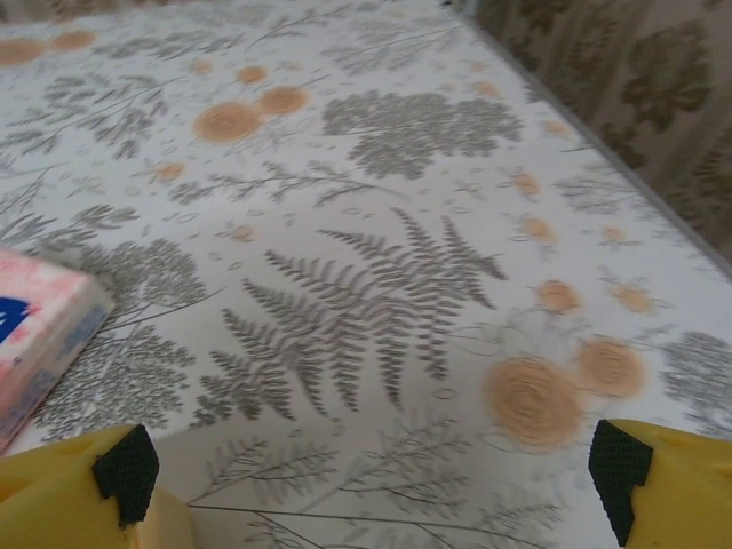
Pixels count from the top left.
Which side would I find the pink tissue pack on relative to my fingers, left or right? Left.
